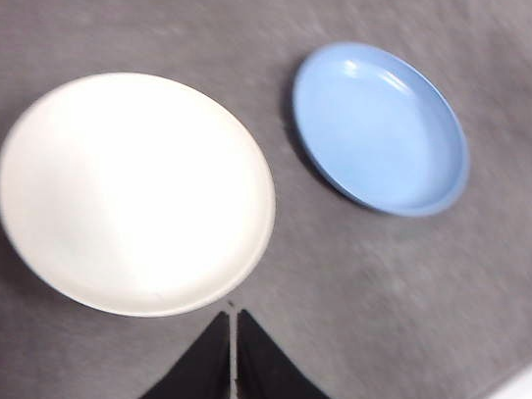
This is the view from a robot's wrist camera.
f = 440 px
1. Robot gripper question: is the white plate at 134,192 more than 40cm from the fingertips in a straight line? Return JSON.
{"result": false}
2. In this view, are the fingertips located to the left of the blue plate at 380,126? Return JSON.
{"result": true}
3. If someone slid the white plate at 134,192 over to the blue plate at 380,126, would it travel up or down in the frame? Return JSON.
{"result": "up"}
